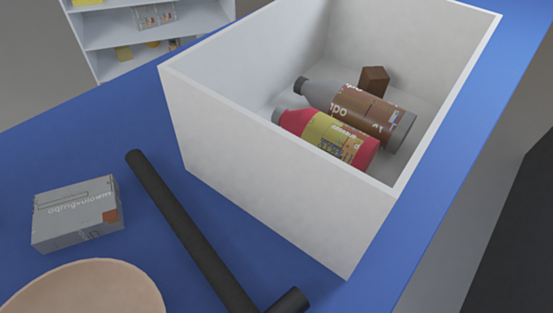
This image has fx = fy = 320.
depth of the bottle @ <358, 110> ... 46.1cm
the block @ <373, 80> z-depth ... 53.1cm
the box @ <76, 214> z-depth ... 36.8cm
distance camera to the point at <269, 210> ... 37.0cm
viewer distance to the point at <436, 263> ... 117.5cm
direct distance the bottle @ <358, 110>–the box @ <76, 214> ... 38.8cm
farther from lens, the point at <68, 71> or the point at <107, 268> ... the point at <68, 71>
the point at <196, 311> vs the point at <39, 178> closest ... the point at <196, 311>
